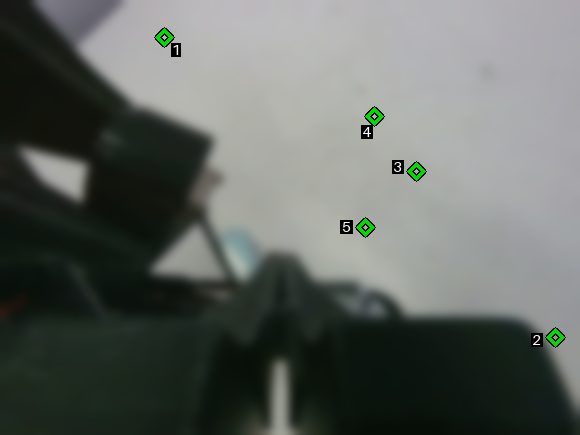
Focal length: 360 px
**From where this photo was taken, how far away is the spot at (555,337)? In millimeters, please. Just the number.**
285

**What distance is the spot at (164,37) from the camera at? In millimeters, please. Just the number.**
490

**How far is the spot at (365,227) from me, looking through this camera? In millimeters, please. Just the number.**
347

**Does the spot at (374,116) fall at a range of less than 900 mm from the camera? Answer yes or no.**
Yes.

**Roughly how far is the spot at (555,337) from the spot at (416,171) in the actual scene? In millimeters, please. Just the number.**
181

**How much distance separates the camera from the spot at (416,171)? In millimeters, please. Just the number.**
352

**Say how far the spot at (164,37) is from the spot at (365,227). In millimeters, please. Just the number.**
385

